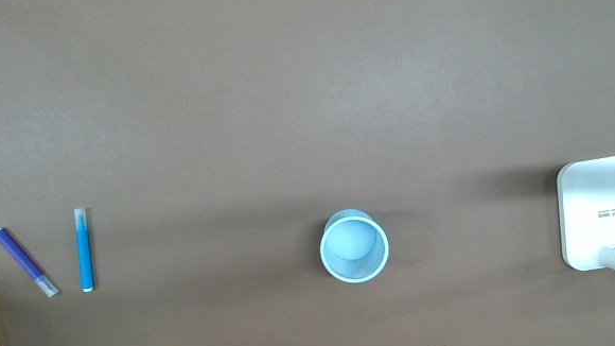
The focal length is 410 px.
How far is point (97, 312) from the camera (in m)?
0.654
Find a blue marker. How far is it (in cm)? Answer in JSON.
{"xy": [86, 248], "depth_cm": 62.7}
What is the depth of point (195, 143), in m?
0.609
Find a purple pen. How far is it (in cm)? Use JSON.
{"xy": [25, 259], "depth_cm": 63.2}
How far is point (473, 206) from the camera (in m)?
0.622
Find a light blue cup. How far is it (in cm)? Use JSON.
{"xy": [355, 244], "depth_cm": 62.0}
